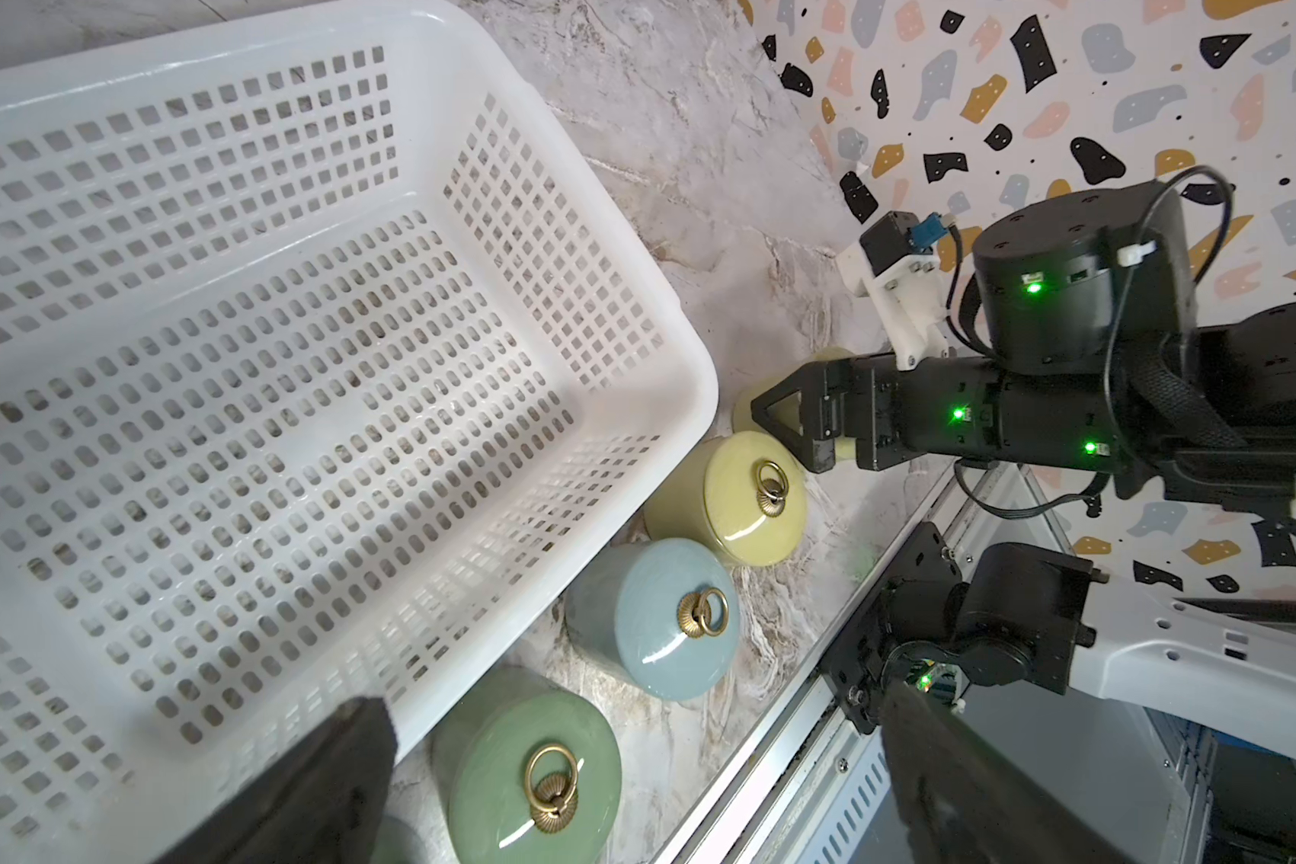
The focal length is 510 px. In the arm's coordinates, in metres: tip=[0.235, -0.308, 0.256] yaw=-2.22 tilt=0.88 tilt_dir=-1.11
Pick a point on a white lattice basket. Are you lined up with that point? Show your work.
White lattice basket: at (312, 32)
Where the gripper would land if it went straight down: (483, 648)
Error right in the image: about -0.097 m
Error up in the image: about 0.244 m
Image right, in the arm's axes = (cos(yaw), sin(yaw)) = (cos(-2.22), sin(-2.22)) = (-0.605, -0.797)
Image up, in the arm's axes = (-sin(yaw), cos(yaw)) = (0.797, -0.605)
Move = error right * image right + error up * image up = -0.097 * (-0.605, -0.797) + 0.244 * (0.797, -0.605) = (0.253, -0.070) m
New position = tip + move = (0.235, -0.308) + (0.253, -0.070) = (0.488, -0.378) m
Length of the move = sqrt(0.253^2 + (-0.070)^2) = 0.263 m
Lined up (within 0.02 m)? 0.263 >= 0.02, so no
